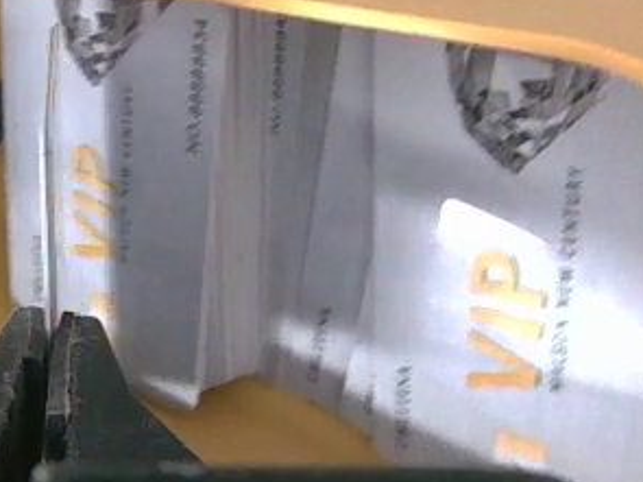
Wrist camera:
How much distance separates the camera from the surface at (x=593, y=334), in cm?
15.8 cm
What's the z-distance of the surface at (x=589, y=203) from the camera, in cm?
15.1 cm
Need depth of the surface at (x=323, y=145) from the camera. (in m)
0.174 m
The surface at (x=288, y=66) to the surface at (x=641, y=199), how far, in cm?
6.0 cm
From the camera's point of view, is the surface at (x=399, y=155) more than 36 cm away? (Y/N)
N
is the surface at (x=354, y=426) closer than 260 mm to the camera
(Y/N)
Y
